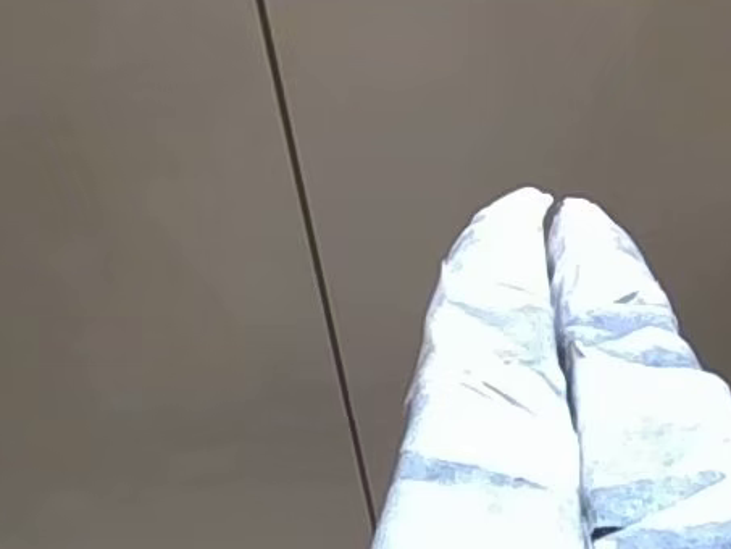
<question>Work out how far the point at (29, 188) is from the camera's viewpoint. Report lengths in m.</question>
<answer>0.688 m</answer>
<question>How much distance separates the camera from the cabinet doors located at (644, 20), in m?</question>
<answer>0.591 m</answer>
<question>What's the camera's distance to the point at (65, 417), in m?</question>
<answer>0.866 m</answer>
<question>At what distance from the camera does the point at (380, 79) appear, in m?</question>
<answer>0.625 m</answer>
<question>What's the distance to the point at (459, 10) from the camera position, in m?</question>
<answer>0.590 m</answer>
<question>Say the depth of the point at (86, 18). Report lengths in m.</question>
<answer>0.597 m</answer>
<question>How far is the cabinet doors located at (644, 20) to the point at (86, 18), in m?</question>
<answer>0.309 m</answer>
